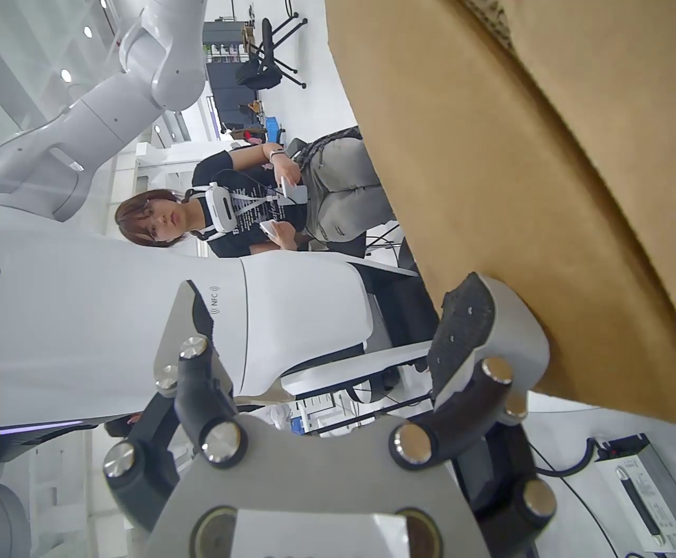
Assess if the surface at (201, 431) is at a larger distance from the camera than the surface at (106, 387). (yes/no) No.
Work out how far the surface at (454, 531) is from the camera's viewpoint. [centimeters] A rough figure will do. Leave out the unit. 4
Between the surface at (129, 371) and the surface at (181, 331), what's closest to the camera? surface at (181, 331)
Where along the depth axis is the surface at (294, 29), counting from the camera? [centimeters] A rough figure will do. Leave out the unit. 244
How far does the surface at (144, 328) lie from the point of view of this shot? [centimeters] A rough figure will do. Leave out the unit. 29
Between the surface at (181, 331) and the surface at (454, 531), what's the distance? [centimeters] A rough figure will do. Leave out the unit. 10
